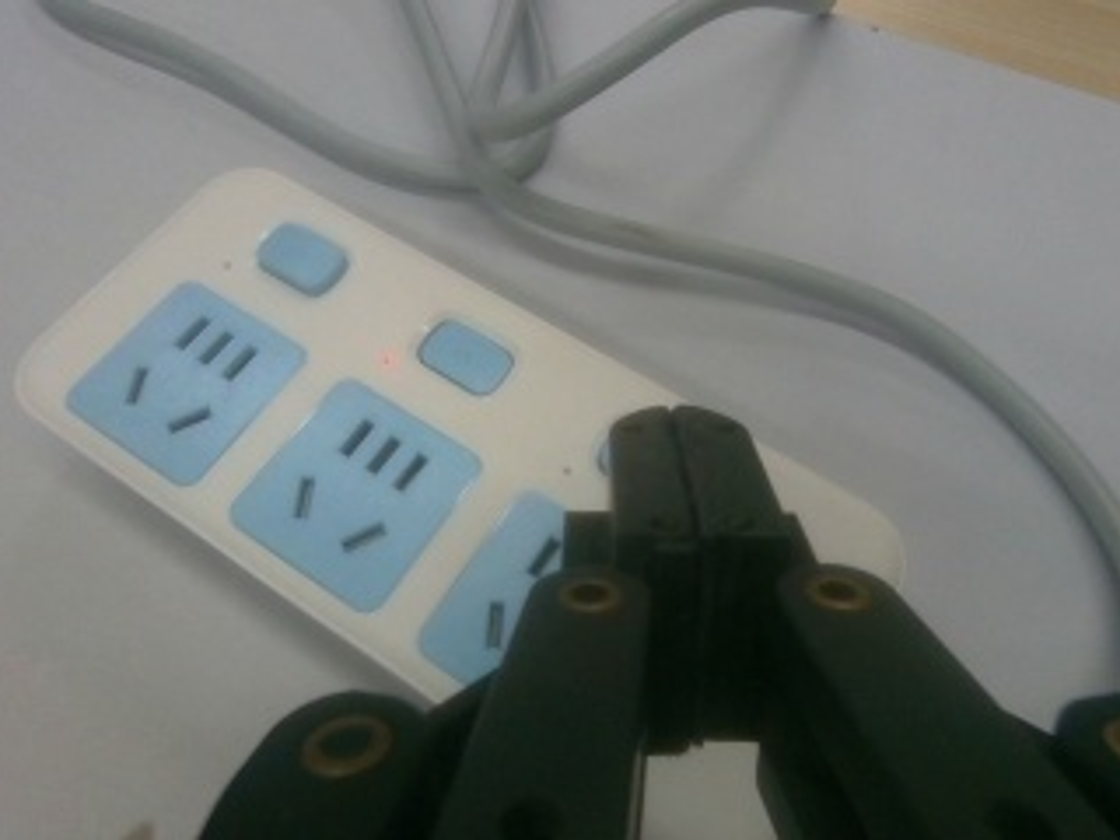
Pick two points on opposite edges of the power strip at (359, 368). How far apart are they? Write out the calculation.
Real span ~ 6.9 cm
Edge pixels: (229, 554), (434, 262)
Span in pixels = sqrt((434 - 229)**2 + (554 - 262)**2) = 357 px
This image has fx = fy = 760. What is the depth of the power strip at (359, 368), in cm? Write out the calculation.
Distance from the camera = focal length * real span / span in pixels = 760 * 6.9 / 357 = 14.7 cm
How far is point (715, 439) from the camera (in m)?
0.105
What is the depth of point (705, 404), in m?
0.183
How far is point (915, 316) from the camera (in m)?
0.186
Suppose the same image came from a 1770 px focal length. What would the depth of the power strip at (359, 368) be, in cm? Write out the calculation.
Distance from the camera = focal length * real span / span in pixels = 1770 * 6.9 / 357 = 34.2 cm
